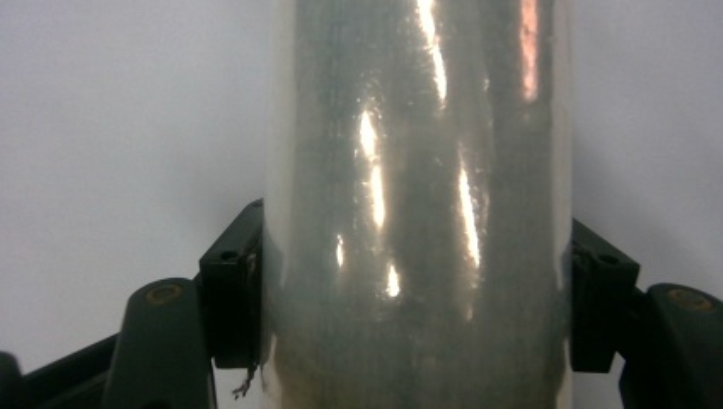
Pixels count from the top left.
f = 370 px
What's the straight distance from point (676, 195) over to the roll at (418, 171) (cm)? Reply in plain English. distance from point (676, 195) to the roll at (418, 171) is roughly 10.7cm
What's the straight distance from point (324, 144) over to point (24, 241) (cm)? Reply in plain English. distance from point (324, 144) to point (24, 241) is roughly 10.3cm
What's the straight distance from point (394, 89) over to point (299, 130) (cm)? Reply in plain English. distance from point (394, 89) to point (299, 130) is roughly 1.8cm
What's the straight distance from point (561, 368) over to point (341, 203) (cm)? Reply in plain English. distance from point (561, 368) to point (341, 203) is roughly 5.4cm
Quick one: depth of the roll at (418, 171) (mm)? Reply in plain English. The depth of the roll at (418, 171) is 60mm.
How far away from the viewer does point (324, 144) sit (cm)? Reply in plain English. The z-distance from the camera to point (324, 144) is 6.3cm.
